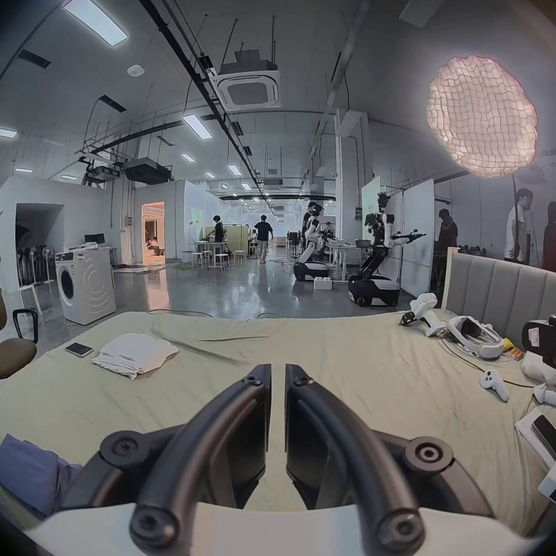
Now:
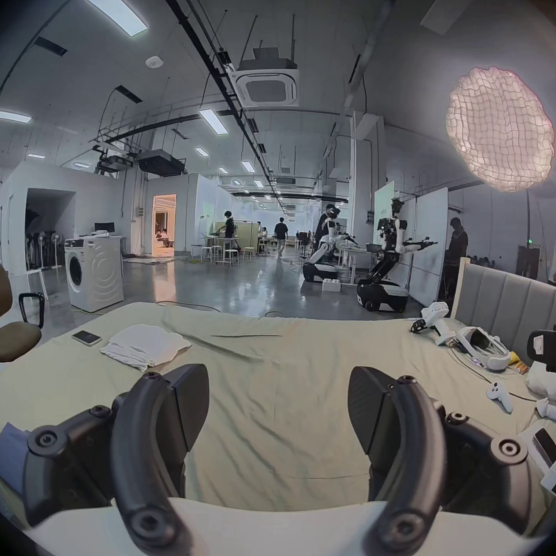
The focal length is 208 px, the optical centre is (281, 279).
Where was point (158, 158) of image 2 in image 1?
[145, 166]
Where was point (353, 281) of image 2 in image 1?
[344, 278]
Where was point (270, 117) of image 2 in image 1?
[254, 119]
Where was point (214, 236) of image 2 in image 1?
[204, 241]
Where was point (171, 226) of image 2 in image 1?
[161, 234]
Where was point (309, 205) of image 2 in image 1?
[298, 205]
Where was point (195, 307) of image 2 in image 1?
[188, 313]
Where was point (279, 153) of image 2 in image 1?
[265, 154]
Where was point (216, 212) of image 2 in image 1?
[205, 217]
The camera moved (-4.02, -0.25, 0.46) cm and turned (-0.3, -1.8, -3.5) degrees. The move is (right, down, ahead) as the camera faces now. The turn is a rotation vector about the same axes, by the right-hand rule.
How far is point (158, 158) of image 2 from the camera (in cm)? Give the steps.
Match in image 1: (145, 166)
Lens distortion: too large to triangulate
Depth by eye ~ 470.9 cm
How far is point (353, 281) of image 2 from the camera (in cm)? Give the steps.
Match in image 1: (344, 278)
Lens distortion: small
Without the rotation = (344, 278) rotated by (0.3, 1.8, 3.5) degrees = (351, 281)
Shift in x = 351 - 353 = -2 px, too small to triangulate
Depth by eye ~ 378.3 cm
